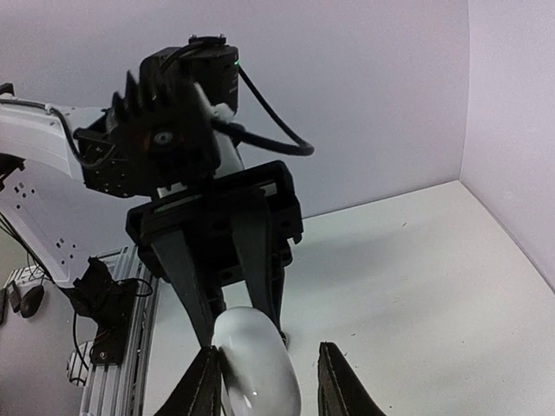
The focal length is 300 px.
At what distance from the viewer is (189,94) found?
9.3 centimetres

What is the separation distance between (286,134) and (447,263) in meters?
0.371

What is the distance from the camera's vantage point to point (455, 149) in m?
0.576

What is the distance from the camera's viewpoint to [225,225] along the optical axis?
160 mm

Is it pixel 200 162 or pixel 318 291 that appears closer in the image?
pixel 200 162

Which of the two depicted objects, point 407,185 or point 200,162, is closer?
point 200,162

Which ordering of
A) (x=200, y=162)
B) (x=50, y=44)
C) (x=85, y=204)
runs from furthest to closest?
(x=85, y=204), (x=50, y=44), (x=200, y=162)

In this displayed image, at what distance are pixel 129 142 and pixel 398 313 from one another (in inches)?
17.49

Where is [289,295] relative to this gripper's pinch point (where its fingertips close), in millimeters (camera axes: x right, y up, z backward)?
(31, -95, -400)

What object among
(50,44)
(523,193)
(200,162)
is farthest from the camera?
(523,193)

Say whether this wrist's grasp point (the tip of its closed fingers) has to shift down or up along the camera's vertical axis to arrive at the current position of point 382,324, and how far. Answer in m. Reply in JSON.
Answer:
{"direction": "down", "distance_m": 0.124}

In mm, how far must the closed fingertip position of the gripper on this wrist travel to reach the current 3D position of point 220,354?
18

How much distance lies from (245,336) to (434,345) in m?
0.386

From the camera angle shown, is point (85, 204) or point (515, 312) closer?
point (515, 312)

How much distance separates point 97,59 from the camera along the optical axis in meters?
0.399

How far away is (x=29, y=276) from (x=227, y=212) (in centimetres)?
88.7

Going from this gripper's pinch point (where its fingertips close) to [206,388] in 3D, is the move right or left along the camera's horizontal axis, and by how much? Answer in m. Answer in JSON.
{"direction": "left", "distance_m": 0.018}

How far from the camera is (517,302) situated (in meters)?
0.354

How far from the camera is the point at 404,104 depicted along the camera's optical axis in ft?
1.663

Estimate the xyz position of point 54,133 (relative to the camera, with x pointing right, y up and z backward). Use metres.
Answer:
(-0.214, 0.074, -0.234)

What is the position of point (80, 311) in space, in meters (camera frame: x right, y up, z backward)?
(-0.327, -0.176, -0.418)

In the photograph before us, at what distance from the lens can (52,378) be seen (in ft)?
1.351

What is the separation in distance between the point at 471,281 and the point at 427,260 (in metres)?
0.091

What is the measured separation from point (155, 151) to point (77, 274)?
1.323ft

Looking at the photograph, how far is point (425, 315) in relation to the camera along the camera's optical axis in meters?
0.398

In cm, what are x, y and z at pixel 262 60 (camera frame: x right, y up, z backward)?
(-1.5, 24.0, -44.2)

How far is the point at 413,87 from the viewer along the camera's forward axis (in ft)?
1.601
